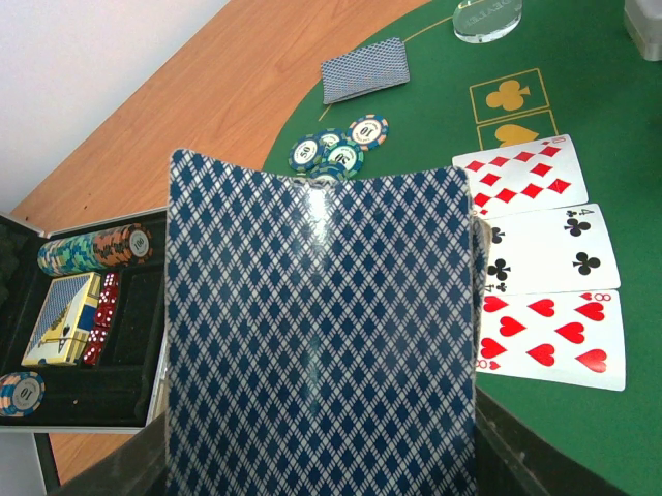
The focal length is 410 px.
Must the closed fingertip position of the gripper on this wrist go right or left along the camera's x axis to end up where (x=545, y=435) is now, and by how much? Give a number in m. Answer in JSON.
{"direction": "right", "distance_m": 0.125}

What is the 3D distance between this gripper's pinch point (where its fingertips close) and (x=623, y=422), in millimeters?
214

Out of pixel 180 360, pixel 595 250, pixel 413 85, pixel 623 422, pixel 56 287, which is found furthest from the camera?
pixel 56 287

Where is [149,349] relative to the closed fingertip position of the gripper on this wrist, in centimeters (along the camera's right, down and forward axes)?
(-14.5, 4.6, 22.9)

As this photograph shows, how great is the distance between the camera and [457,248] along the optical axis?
71 millimetres

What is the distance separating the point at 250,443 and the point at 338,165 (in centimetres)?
31.8

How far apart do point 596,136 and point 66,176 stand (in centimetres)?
61.7

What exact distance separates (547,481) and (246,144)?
42.7 cm

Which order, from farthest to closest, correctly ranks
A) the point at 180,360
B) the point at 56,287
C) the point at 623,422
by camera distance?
1. the point at 56,287
2. the point at 623,422
3. the point at 180,360

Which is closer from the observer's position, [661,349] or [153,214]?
[661,349]

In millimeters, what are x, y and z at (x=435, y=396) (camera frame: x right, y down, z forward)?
(18, 25, 68)

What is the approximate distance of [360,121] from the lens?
38.2 centimetres

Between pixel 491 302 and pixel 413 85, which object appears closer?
pixel 491 302

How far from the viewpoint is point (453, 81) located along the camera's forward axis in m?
0.36

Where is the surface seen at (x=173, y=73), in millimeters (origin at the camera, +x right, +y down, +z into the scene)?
(-215, -244, 559)

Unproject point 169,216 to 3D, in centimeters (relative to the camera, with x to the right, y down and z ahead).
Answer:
(-2.7, -0.6, 6.9)

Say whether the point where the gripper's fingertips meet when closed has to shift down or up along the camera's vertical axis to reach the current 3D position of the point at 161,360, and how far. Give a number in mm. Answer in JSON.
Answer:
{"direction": "down", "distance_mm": 54}

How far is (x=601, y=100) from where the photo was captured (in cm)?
30.2

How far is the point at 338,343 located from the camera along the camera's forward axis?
0.07 metres

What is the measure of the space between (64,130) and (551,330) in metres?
0.64

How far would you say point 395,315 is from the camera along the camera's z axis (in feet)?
0.23

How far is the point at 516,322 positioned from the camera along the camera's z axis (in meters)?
0.26

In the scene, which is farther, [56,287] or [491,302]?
[56,287]

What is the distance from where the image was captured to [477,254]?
7.4cm

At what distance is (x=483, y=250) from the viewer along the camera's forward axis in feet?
0.25

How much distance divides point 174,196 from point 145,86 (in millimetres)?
600

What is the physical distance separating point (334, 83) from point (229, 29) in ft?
0.78
